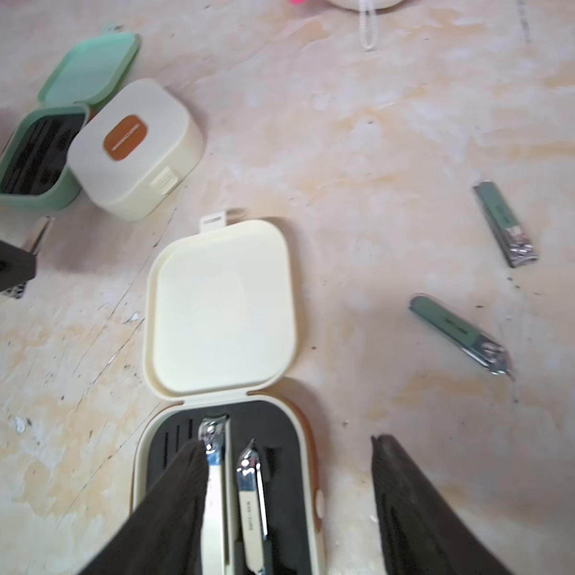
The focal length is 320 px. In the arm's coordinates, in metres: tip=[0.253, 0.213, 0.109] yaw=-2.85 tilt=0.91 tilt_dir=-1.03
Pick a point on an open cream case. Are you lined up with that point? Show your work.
Open cream case: pixel (222, 304)
Where the gripper would land, going straight down: (340, 452)
Gap right in the picture ~ -0.080 m
Gap up in the picture ~ 0.090 m
Picture right, in the arm's axes = (cos(yaw), sin(yaw)) = (cos(-2.85), sin(-2.85)) = (-0.958, -0.287)
Picture up, in the arm's axes = (-sin(yaw), cos(yaw)) = (0.287, -0.958)
Move = gap right * picture right + gap up * picture up = -0.080 * (-0.958, -0.287) + 0.090 * (0.287, -0.958) = (0.102, -0.063) m
Goal = tip + move = (0.253, 0.213) + (0.102, -0.063) = (0.355, 0.150) m
Length of the move = sqrt(0.102**2 + (-0.063)**2) = 0.120 m
Lined up (within 0.02 m)? 0.120 >= 0.02, so no
